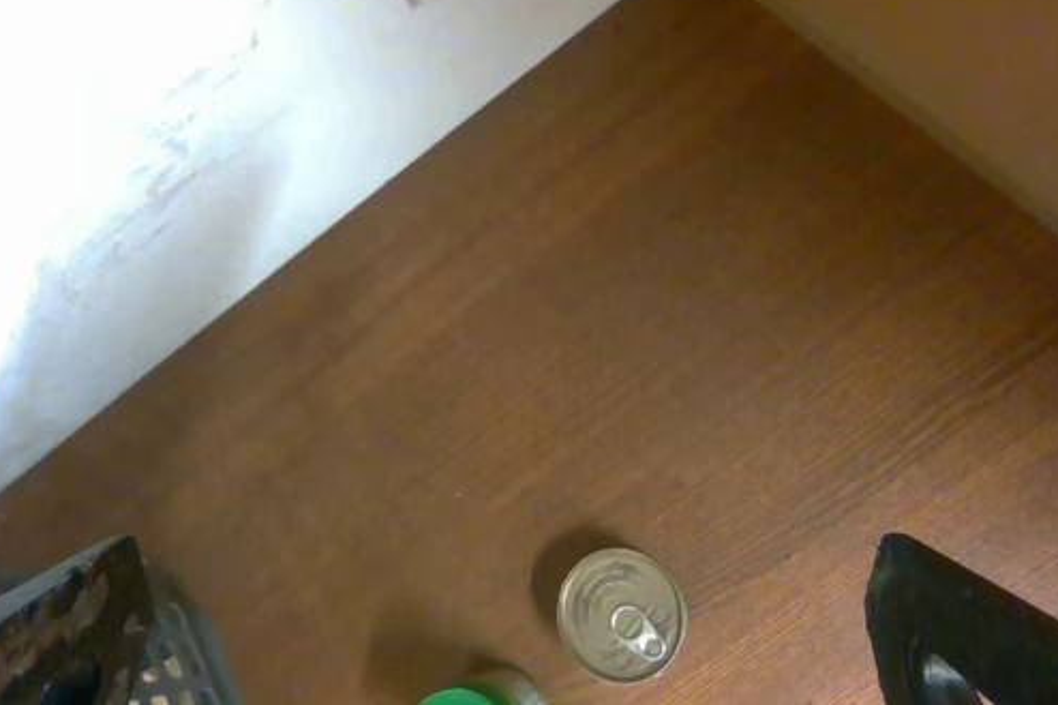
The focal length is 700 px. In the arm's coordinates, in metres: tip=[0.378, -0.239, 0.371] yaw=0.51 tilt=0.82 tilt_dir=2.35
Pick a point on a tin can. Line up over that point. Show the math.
Tin can: pixel (622, 607)
Going straight down, the gripper lands at: (682, 575)
Gap right in the picture ≈ -0.035 m
Gap up in the picture ≈ -0.017 m
Picture right, in the arm's axes = (cos(yaw), sin(yaw)) = (cos(0.51), sin(0.51)) = (0.873, 0.488)
Picture up, in the arm's axes = (-sin(yaw), cos(yaw)) = (-0.488, 0.873)
Move = gap right × picture right + gap up × picture up = -0.035 × (0.873, 0.488) + (-0.017) × (-0.488, 0.873) = (-0.022, -0.032) m
Target = tip + move = (0.378, -0.239) + (-0.022, -0.032) = (0.356, -0.271) m
Distance to move = √((-0.022)² + (-0.032)²) = 0.039 m
Lined up already (within 0.02 m)? 0.039 ≥ 0.02, so no
